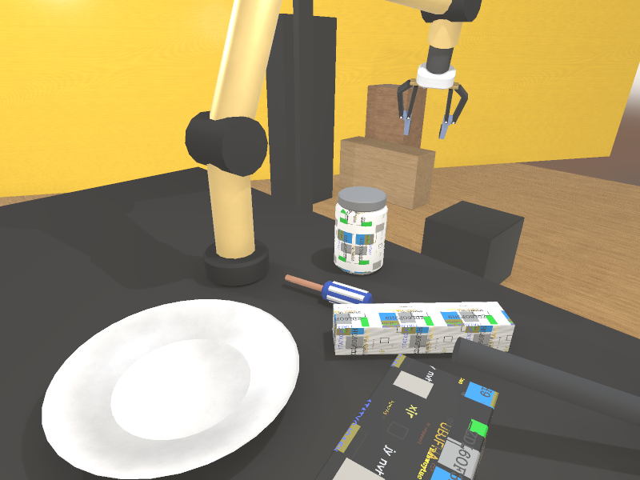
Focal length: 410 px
[INFO] farther from camera (point (95, 470) vs the plate @ (170, 389)): plate @ (170, 389)
[INFO] the jar @ (360, 230) camera distance (centimetres): 54.4
[INFO] the box @ (418, 327) camera range (centimetres): 41.7
[INFO] depth at the screwdriver @ (336, 291) (centimetres): 49.9
[INFO] lens-to-point (282, 66) distance (centimetres): 270.4
[INFO] point (258, 338)/point (50, 237) farther from lens: point (50, 237)
[INFO] front-most of point (415, 410), point (22, 354): point (415, 410)
[INFO] lens-to-point (257, 322) distance (centimetres): 44.8
